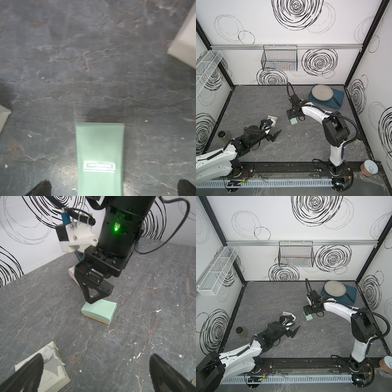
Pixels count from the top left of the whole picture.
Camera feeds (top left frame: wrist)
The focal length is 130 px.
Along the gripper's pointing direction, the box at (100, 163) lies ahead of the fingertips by 4 cm.
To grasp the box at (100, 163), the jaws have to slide left.
